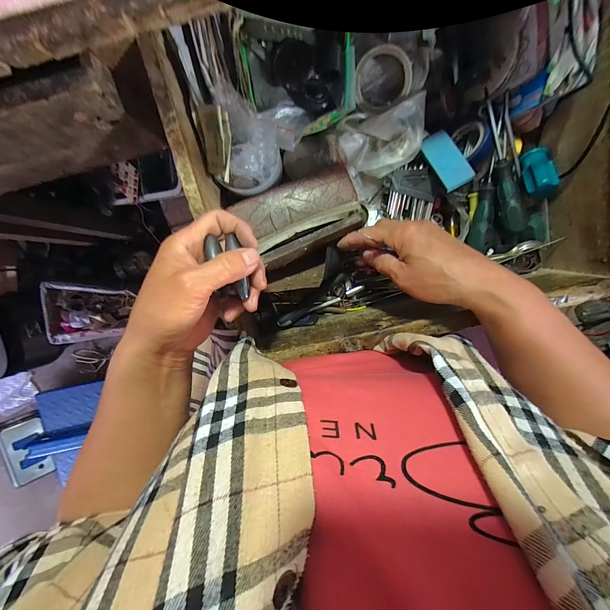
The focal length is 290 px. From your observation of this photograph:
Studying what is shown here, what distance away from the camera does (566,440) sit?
180mm

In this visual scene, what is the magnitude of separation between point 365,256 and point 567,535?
242mm

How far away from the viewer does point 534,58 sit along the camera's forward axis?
28.3 centimetres

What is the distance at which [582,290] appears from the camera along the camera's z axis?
0.28 meters

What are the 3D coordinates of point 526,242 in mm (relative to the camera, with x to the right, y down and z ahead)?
(263, -75, 348)

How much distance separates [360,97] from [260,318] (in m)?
0.28

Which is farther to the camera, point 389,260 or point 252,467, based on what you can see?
point 389,260

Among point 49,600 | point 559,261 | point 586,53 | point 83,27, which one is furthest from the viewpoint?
point 559,261

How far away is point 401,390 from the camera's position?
0.691 ft

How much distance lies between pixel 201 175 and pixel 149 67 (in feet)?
0.30

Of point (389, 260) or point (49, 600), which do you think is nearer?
point (49, 600)

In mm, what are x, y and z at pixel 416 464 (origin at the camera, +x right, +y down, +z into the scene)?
(63, 90, 166)

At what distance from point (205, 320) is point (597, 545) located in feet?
0.86

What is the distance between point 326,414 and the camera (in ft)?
0.64

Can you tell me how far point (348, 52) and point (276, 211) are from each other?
17.0 cm

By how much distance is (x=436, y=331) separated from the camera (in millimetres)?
296

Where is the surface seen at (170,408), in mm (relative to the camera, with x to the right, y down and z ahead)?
(-117, 90, 255)

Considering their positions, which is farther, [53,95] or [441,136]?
[441,136]

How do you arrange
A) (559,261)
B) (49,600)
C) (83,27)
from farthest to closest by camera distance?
1. (559,261)
2. (83,27)
3. (49,600)

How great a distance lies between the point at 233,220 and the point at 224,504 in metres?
0.20

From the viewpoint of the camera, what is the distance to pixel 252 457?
165mm

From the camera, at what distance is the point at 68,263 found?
0.98 m

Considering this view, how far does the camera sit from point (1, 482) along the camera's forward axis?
3.826ft
